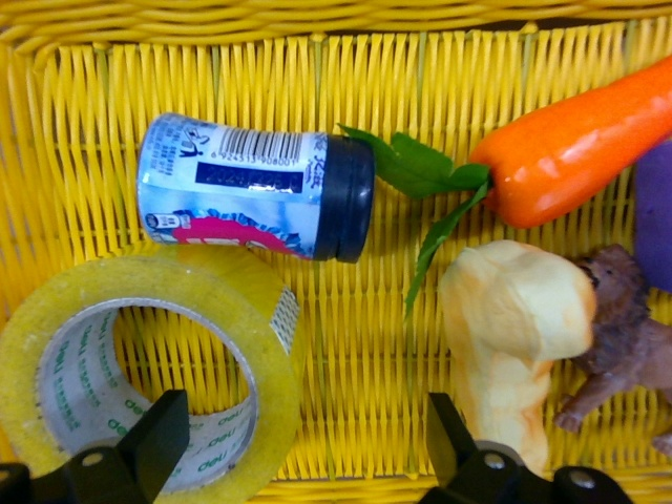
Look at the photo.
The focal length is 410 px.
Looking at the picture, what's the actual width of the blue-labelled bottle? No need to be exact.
about 4 centimetres

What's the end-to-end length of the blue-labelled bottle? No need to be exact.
about 8 centimetres

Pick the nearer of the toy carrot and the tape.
the toy carrot

